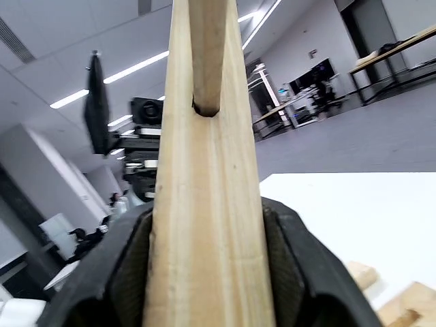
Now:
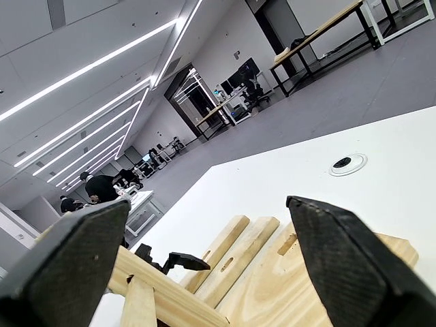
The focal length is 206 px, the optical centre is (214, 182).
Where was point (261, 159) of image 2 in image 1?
[342, 180]
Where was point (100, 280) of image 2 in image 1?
on the gripper
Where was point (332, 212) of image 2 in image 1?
on the gripper
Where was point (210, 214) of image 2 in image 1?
hidden
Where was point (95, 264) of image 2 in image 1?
on the gripper
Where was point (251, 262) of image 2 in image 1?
hidden
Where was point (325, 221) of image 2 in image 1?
on the gripper
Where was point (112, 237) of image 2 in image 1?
on the gripper
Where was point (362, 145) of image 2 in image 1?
out of view
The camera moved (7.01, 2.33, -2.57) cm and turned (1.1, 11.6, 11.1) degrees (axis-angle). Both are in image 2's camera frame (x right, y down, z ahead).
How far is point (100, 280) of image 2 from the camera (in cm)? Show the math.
Same point in image 1: it moves with the camera, so can't triangulate
Depth ~ 6.9 cm
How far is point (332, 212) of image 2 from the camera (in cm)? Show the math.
Same point in image 1: it moves with the camera, so can't triangulate
Depth ~ 6.9 cm
